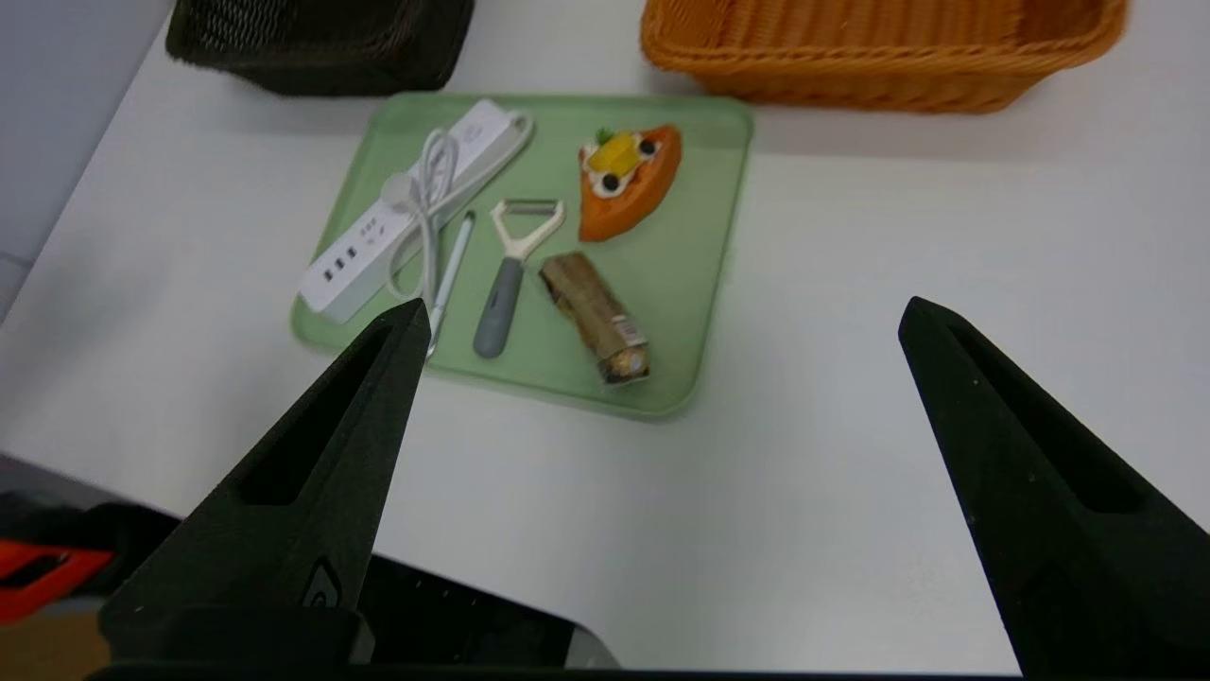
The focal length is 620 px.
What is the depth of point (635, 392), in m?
0.44
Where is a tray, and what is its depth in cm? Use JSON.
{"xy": [657, 263], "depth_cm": 46.8}
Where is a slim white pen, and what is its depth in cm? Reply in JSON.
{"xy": [468, 220], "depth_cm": 52.9}
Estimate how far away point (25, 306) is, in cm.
68.0
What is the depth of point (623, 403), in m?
0.44
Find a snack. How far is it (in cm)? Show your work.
Location: (581, 294)
Edges: (578, 329), (619, 303)
Span in pixels = √((619 - 578)² + (329 - 303)²) = 49 px
Actual span ≈ 3.4 cm
Distance from the camera = focal length · actual span / span in pixels = 620 · 3.4 / 49 = 43.0 cm
